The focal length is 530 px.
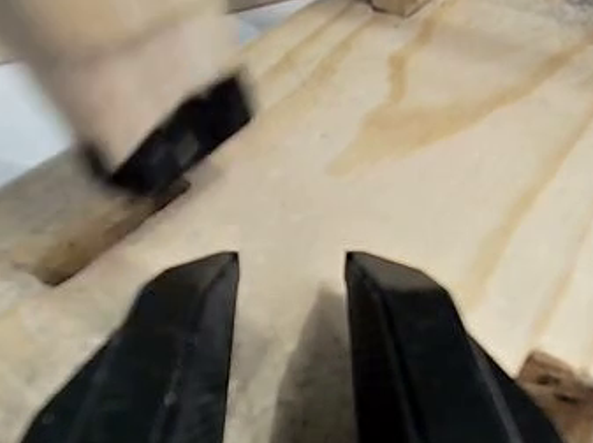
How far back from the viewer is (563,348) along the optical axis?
0.343 feet

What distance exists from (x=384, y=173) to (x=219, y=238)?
0.154 ft

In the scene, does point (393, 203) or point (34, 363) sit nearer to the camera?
point (34, 363)

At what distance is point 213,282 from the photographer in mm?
78

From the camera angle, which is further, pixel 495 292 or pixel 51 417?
pixel 495 292

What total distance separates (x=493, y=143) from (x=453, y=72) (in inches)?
1.39

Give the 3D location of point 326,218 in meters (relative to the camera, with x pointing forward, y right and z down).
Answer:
(0.125, 0.007, -0.001)

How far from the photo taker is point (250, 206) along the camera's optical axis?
126mm

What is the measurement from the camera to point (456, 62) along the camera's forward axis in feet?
0.582

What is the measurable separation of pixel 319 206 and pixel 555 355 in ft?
0.191

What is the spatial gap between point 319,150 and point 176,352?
8.8cm

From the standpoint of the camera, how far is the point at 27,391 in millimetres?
88

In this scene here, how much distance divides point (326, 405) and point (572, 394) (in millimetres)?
46

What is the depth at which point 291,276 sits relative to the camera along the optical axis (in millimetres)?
112

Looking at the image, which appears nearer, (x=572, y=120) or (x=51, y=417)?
(x=51, y=417)

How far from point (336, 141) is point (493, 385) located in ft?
0.306

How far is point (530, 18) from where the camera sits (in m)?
0.201

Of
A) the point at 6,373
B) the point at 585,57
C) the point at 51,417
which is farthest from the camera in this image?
the point at 585,57

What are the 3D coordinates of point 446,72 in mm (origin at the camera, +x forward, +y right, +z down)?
(172, 46, -46)

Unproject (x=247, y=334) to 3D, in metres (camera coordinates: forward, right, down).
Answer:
(0.101, -0.009, 0.022)

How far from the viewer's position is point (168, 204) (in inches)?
4.94

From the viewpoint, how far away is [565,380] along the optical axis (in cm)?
10.0

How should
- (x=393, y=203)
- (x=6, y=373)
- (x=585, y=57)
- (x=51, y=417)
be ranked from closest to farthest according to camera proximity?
(x=51, y=417) < (x=6, y=373) < (x=393, y=203) < (x=585, y=57)
